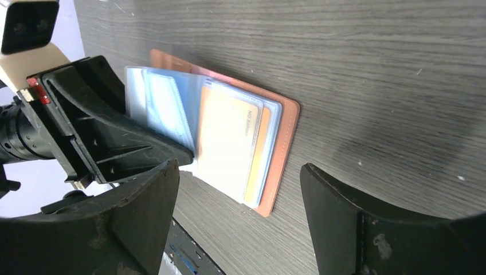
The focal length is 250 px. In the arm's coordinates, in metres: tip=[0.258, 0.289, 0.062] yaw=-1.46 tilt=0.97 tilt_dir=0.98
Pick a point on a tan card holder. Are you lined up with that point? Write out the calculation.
Tan card holder: at (163, 60)
Spot straight below the gripper: (286, 148)
Offset right in the picture: about -0.145 m
Offset up in the picture: about 0.058 m
Picture right, in the arm's axes = (cos(yaw), sin(yaw)) = (cos(-1.46), sin(-1.46)) = (0.111, -0.994)
Picture up, in the arm's axes = (-sin(yaw), cos(yaw)) = (0.994, 0.111)
Move = offset right * picture right + offset up * picture up = -0.145 * (0.111, -0.994) + 0.058 * (0.994, 0.111) = (0.042, 0.151) m
Target = tip + move = (0.258, 0.289) + (0.042, 0.151) = (0.300, 0.440) m
Distance to move = sqrt(0.042^2 + 0.151^2) = 0.157 m
Lined up (within 0.02 m)? 0.157 >= 0.02, so no
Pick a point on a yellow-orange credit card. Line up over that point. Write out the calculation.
Yellow-orange credit card: at (265, 114)
Spot straight below the gripper: (286, 148)
Offset right in the picture: about -0.017 m
Offset up in the picture: about 0.023 m
Picture right, in the arm's axes = (cos(yaw), sin(yaw)) = (cos(-1.46), sin(-1.46)) = (0.111, -0.994)
Picture up, in the arm's axes = (-sin(yaw), cos(yaw)) = (0.994, 0.111)
Move = offset right * picture right + offset up * picture up = -0.017 * (0.111, -0.994) + 0.023 * (0.994, 0.111) = (0.021, 0.019) m
Target = tip + move = (0.258, 0.289) + (0.021, 0.019) = (0.279, 0.308) m
Distance to move = sqrt(0.021^2 + 0.019^2) = 0.028 m
Lined up before the move (within 0.02 m)? 0.028 >= 0.02, so no
